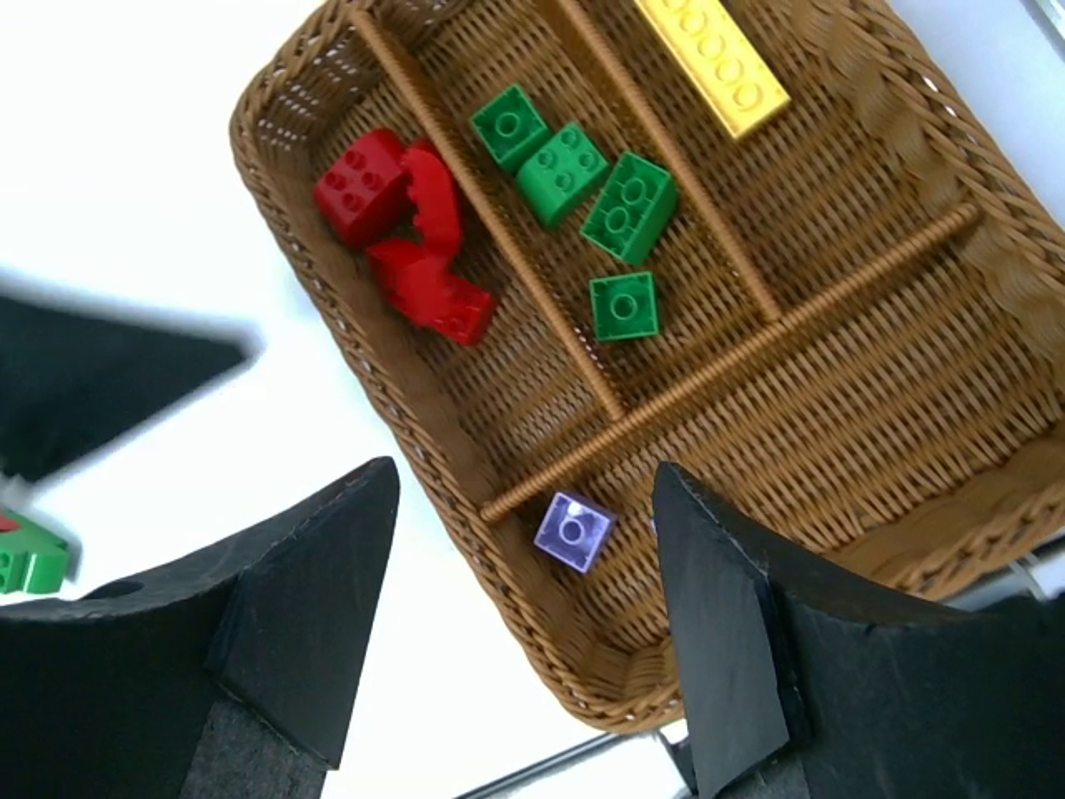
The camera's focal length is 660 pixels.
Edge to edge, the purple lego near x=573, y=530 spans 3.6 centimetres.
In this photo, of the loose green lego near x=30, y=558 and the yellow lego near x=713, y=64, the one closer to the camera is the yellow lego.
